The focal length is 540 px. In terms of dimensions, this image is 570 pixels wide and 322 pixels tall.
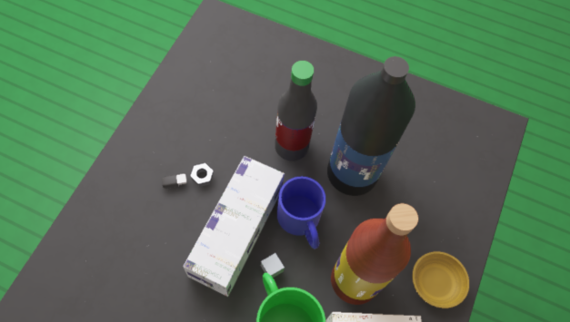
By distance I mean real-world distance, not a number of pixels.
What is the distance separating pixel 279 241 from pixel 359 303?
156mm

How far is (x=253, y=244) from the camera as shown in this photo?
84.9 cm

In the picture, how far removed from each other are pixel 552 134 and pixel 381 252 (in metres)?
1.424

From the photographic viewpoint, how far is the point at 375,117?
2.264 feet

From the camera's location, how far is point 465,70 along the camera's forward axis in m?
1.911

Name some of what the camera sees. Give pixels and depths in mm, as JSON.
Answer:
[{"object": "bottle", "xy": [374, 256], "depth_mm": 645}, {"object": "mug", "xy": [301, 204], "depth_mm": 893}, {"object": "bowl", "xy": [440, 279], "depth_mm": 853}, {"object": "box", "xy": [235, 226], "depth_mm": 805}]

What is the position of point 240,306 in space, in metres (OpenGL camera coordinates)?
(-0.068, -0.223, -0.821)

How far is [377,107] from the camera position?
68.1 centimetres

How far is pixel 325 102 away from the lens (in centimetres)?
98.4

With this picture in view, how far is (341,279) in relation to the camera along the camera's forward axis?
2.527ft

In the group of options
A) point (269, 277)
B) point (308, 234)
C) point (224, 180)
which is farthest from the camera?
point (224, 180)

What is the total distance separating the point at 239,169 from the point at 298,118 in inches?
5.03

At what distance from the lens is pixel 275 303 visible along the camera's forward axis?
799 mm

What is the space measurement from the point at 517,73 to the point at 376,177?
1.295m

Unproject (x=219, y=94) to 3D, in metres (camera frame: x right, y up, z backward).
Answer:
(-0.120, 0.122, -0.980)

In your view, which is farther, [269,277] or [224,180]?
[224,180]

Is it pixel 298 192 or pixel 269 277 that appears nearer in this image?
pixel 269 277

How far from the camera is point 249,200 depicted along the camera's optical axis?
82.3 cm
